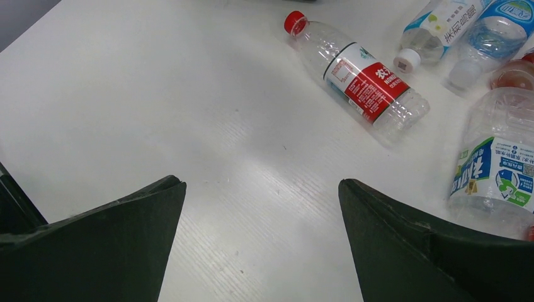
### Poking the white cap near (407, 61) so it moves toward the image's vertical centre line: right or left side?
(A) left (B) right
B

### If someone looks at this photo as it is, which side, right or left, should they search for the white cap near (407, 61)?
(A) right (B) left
A

